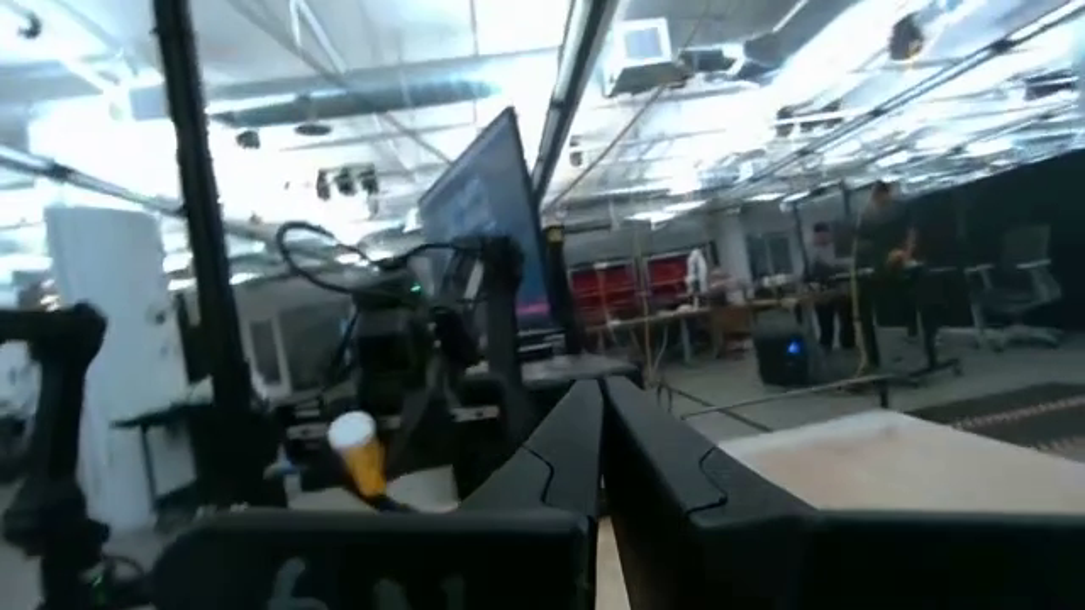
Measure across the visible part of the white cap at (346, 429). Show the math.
True span ≈ 2.8 cm
Opposite edges: (328, 434), (373, 424)
Span in the image = √((373 - 328)² + (434 - 424)²) = 46 px
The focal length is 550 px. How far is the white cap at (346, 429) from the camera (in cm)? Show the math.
Depth = focal length × true span / span in the image = 550 × 2.8 / 46 = 33.5 cm
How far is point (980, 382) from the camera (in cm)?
412.5
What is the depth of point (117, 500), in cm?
369.6
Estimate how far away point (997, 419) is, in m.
3.323
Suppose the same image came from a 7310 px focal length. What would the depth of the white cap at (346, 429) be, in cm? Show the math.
Depth = focal length × true span / span in the image = 7310 × 2.8 / 46 = 445.0 cm
